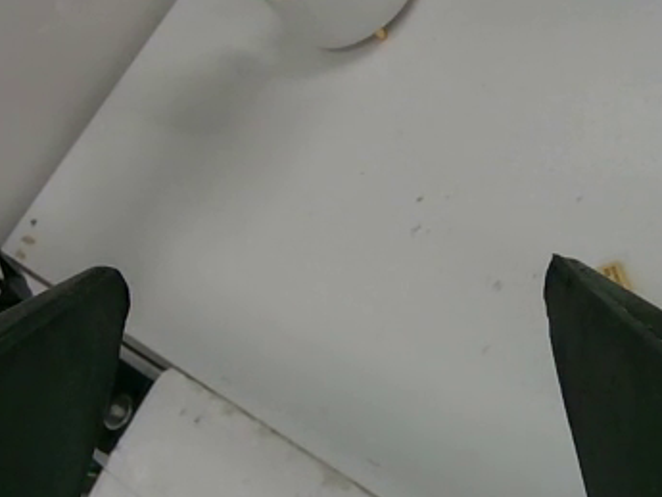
[request] camera to the point at (446, 446) distance pls
A: 22.3 cm
B: 49.0 cm
[reply] B
[request] What's the depth of the point at (110, 198) in this frame?
A: 84.1 cm
B: 39.5 cm
C: 179.3 cm
D: 18.5 cm
[reply] A
[request] Depth reading at the point at (444, 106)?
A: 62.8 cm
B: 15.5 cm
C: 31.2 cm
[reply] A
[request] How far is the point at (47, 116) from where the picture was taken?
A: 53.1 cm
B: 94.1 cm
[reply] B
[request] If I'm looking through this camera, how far away is the point at (244, 359)?
A: 61.8 cm
B: 499.5 cm
C: 248.9 cm
D: 124.1 cm
[reply] A
[request] I need to know which of the point at (446, 455) and the point at (71, 146) is farther from the camera.
A: the point at (446, 455)
B: the point at (71, 146)
[reply] B
[request] If I drew a straight line from the point at (446, 455) to the point at (446, 446), how long would it be, in centimetres?
[reply] 0.6 cm
